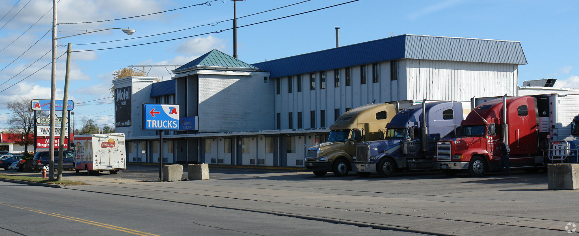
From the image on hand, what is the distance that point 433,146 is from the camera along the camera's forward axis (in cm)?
2425

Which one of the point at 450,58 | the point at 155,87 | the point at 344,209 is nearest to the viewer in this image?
the point at 344,209

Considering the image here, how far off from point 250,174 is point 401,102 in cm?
981

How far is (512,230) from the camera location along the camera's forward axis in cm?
955

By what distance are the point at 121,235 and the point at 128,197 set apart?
9.49 m

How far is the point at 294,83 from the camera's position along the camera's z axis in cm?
4491

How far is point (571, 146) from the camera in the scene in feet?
67.6

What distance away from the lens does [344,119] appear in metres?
26.2

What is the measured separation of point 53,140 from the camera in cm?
2652

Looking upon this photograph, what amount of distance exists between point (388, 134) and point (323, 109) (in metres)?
16.5

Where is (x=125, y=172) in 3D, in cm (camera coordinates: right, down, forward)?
(-1144, 382, 3641)

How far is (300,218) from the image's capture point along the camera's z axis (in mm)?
12219

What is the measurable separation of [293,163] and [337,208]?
76.8ft

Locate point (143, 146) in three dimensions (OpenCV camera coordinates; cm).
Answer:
(-1630, 318, 5797)

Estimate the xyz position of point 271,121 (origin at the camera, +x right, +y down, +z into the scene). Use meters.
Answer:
(-1.68, 0.37, 48.62)

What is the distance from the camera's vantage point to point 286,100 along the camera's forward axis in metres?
46.3

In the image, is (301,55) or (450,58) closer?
(450,58)

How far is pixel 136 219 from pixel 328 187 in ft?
31.9

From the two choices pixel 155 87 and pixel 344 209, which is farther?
pixel 155 87

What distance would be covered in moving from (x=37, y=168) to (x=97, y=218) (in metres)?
30.9

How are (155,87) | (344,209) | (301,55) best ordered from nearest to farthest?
(344,209)
(301,55)
(155,87)

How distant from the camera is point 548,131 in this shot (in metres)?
23.0

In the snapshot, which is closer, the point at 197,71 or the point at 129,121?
the point at 197,71
